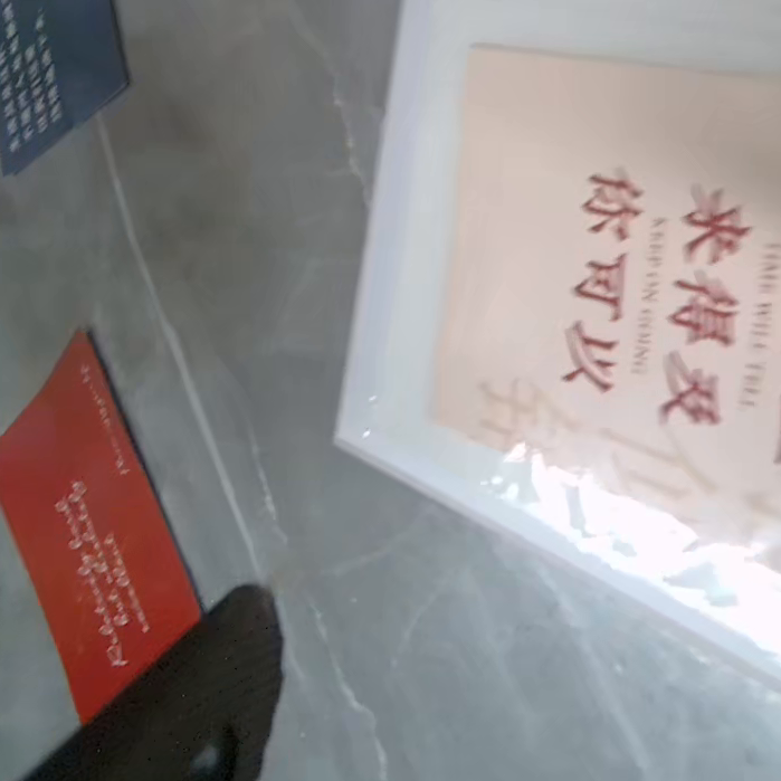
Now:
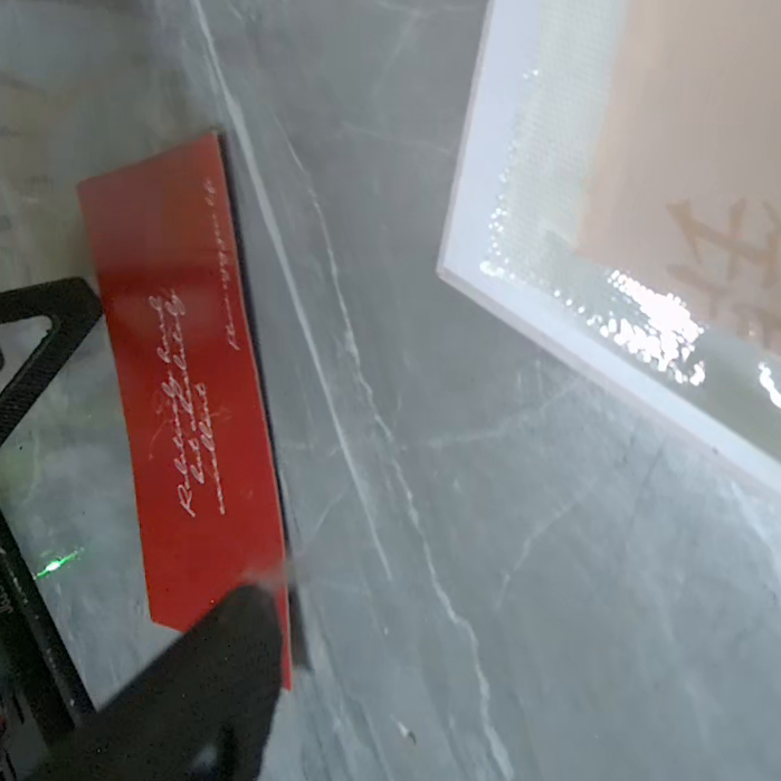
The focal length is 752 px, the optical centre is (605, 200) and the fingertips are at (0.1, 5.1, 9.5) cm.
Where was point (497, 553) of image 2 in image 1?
[386, 645]
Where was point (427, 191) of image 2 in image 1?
[325, 386]
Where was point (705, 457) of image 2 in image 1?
[513, 541]
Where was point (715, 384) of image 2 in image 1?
[513, 491]
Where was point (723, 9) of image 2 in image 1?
[498, 266]
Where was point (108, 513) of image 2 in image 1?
[31, 701]
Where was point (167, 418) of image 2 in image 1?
[91, 589]
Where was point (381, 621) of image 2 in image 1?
[298, 728]
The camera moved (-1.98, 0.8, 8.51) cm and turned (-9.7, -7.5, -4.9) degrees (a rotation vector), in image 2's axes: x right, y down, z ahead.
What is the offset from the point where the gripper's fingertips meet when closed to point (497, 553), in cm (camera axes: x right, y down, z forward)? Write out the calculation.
In image 1: (386, 645)
Lens distortion: small, but non-square pixels can throw off triangulation
Depth ≈ 15.7 cm
Right of the camera ≈ -2.3 cm
Down from the camera ≈ 6.9 cm
From the fingertips = (right, down, depth) - fingertips = (-2.3, 6.9, 15.7) - (0.1, 5.1, 9.5) = (-2.4, 1.8, 6.2) cm
Between the fingers? no
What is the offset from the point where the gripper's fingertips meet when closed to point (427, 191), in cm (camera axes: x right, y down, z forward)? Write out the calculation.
In image 1: (325, 386)
Lens distortion: small, but non-square pixels can throw off triangulation
Depth ≈ 16.0 cm
Right of the camera = (x - centre x) · depth / focal length = (427 - 605) · 16.0 / 752 = -3.8 cm
Down from the camera = (y - centre y) · depth / focal length = (191 - 200) · 16.0 / 752 = -0.2 cm
From the fingertips = (right, down, depth) - fingertips = (-3.8, -0.2, 16.0) - (0.1, 5.1, 9.5) = (-3.9, -5.3, 6.5) cm
Between the fingers? no
